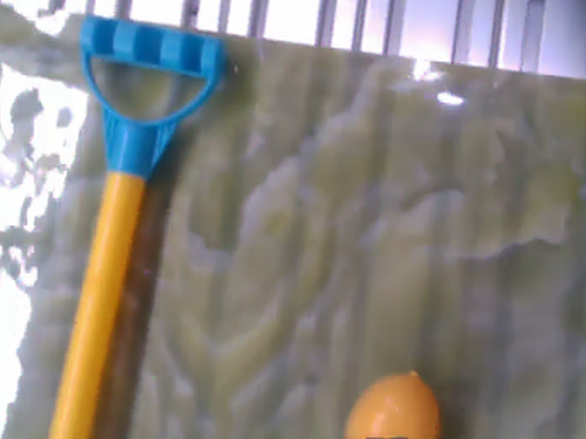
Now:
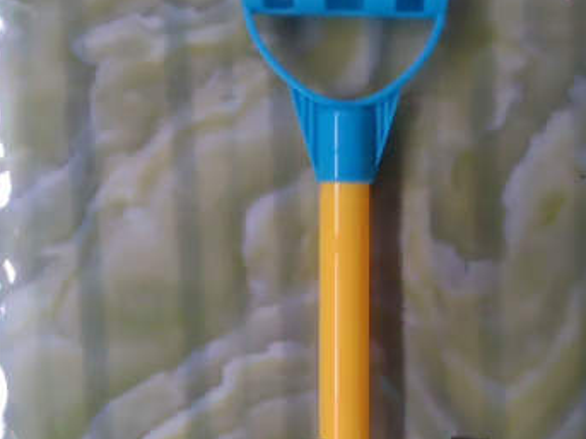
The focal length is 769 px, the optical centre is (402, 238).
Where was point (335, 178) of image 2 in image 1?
[118, 169]
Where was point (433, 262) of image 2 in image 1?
[185, 245]
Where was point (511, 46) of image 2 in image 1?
[265, 109]
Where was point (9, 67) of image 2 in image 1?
out of view
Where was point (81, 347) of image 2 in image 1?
out of view
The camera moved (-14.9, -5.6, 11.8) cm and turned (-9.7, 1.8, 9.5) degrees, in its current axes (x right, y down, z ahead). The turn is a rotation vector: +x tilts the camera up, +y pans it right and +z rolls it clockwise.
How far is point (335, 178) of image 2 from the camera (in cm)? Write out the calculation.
In image 1: (118, 169)
Lens distortion: small
Corrected for the turn = (118, 169) rotated by (9.7, -1.8, -9.5) degrees = (64, 86)
Shift in x = 64 - 335 = -271 px
Pixels from centre = 64 - 402 = -338 px
Depth = (focal length × move right - pixels from centre × move ahead) / shift = (769 × (-14.9) - (-338) × 11.8) / (-271) = (-11458.1 - (-3988.4)) / (-271) = -7469.7 / (-271) = 27.6 cm
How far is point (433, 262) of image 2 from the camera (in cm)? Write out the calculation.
In image 1: (185, 245)
Lens distortion: small
Corrected for the turn = (185, 245) rotated by (9.7, -1.8, -9.5) degrees = (150, 153)
Shift in x = 150 - 433 = -283 px
Pixels from centre = 150 - 402 = -252 px
Depth = (focal length × move right - pixels from centre × move ahead) / shift = (769 × (-14.9) - (-252) × 11.8) / (-283) = (-11458.1 - (-2973.6)) / (-283) = -8484.5 / (-283) = 30.0 cm
